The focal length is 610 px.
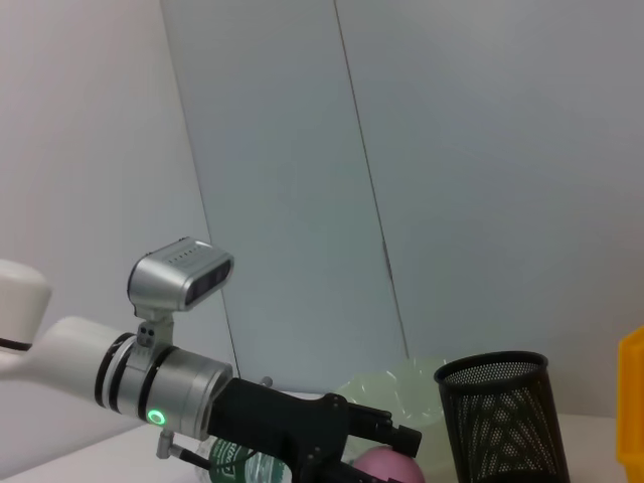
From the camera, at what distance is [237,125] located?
3.104 ft

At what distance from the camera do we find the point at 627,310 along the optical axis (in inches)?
21.95

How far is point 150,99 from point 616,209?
0.75 metres

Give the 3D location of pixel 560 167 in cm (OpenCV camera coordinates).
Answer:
(22.0, -7.1, 58.2)

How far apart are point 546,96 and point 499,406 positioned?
12.28 inches

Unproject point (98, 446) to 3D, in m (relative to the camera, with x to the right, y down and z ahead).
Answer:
(-0.326, 0.287, 0.869)

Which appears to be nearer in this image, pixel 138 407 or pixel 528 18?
pixel 138 407

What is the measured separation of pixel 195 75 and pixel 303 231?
0.35 m

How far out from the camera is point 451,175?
0.67 meters

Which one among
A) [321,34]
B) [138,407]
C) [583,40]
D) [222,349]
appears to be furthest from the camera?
[222,349]

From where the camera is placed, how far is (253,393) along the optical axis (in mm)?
430

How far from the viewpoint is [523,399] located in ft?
1.37

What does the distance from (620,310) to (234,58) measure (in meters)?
0.64

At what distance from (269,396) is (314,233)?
442 mm

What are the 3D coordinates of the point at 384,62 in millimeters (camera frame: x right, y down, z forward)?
(66, -211, 715)

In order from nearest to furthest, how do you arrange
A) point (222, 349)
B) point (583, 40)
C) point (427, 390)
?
point (583, 40) < point (427, 390) < point (222, 349)

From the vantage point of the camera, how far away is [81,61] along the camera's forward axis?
0.95 meters

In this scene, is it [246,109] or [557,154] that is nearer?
[557,154]

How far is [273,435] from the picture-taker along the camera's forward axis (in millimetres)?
408

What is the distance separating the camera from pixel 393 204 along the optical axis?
73.9 centimetres

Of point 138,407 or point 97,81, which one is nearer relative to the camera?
point 138,407

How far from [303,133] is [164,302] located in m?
0.48

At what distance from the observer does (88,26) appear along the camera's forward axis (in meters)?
0.96
